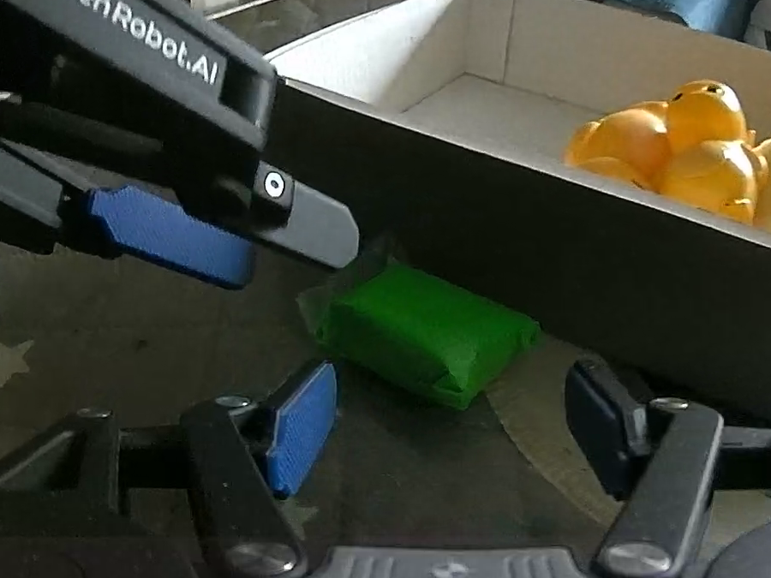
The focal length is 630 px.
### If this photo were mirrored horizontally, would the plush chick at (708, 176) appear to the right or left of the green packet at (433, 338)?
left

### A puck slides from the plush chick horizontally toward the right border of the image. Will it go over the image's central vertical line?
no

